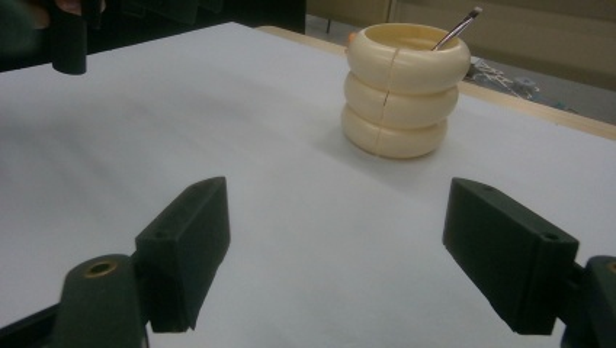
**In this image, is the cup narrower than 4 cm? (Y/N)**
N

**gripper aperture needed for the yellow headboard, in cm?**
not in frame

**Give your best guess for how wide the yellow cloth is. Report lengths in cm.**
not in the image

